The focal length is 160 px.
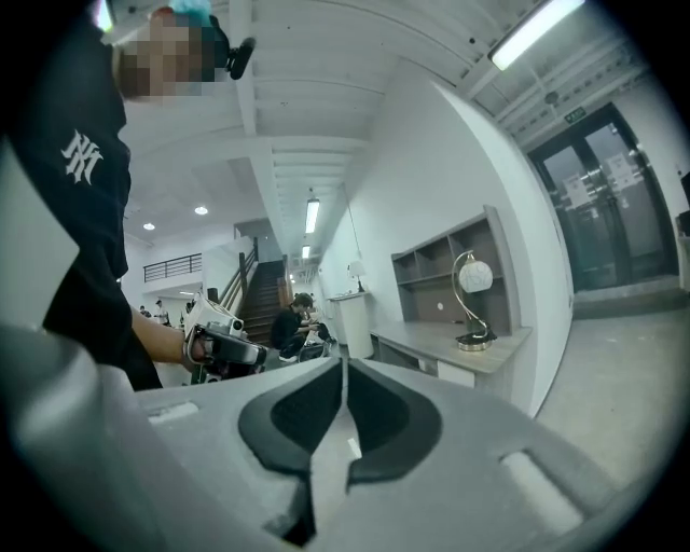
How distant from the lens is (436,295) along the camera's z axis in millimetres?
1116

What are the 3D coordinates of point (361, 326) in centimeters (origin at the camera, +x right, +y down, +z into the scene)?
(17.1, 57.9, 182.3)

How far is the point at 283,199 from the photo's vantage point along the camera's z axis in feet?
8.713

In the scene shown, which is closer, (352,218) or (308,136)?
(308,136)

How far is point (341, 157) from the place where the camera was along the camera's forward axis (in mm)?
2016

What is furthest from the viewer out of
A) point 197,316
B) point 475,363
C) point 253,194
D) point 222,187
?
point 253,194

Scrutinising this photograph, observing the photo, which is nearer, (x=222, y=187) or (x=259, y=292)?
(x=222, y=187)

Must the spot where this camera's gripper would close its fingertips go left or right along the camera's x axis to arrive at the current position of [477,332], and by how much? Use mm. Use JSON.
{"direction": "right", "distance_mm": 591}

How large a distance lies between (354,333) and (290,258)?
3081 mm

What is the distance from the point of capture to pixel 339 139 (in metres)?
1.503

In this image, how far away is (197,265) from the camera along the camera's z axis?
2.862m

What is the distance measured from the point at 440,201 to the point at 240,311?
4146 millimetres

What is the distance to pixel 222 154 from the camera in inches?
48.39

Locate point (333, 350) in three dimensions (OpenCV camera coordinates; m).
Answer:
(-0.190, 1.086, 2.229)

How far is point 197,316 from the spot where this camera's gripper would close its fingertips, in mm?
289

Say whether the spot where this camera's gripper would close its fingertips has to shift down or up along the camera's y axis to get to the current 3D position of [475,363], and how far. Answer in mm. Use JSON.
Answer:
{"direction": "down", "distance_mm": 264}

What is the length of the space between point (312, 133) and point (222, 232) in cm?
326.3

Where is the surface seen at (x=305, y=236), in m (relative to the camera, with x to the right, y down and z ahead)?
(-1.073, -1.020, 4.122)

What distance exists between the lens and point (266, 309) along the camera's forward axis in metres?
3.510

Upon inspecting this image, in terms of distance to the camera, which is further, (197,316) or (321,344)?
(321,344)

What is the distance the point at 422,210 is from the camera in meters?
1.132

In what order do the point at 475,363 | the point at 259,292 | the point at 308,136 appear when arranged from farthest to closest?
the point at 259,292 > the point at 308,136 > the point at 475,363

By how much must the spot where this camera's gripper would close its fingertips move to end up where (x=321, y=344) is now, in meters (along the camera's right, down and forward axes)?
(-0.331, 0.878, 1.993)

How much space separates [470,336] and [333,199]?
3056 millimetres

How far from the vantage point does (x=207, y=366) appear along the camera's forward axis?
0.199 meters

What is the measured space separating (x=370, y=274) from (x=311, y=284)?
2517mm

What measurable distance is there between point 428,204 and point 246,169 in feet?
9.029
